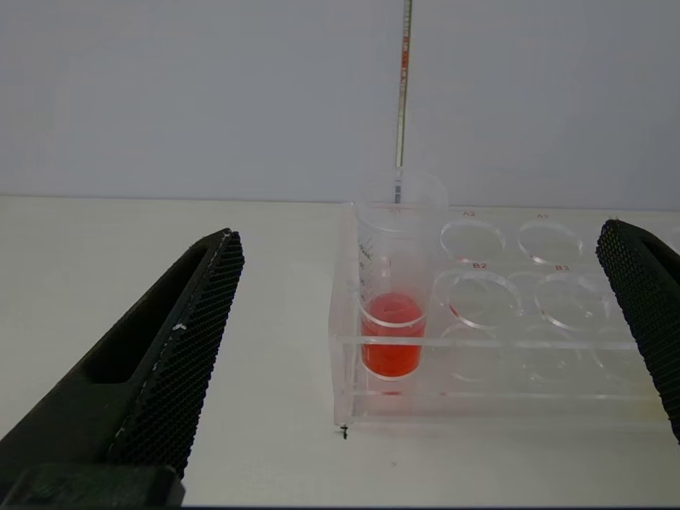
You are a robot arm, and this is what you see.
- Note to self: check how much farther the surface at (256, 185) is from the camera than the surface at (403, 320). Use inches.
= 6.2
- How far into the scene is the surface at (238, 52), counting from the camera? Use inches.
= 11.3
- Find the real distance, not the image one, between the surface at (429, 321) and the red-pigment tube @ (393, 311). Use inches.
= 1.7
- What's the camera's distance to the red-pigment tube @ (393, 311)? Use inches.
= 7.9
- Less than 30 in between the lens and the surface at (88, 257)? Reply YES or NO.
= YES.
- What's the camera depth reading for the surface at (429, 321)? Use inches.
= 9.2
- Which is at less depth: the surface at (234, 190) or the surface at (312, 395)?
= surface at (312, 395)
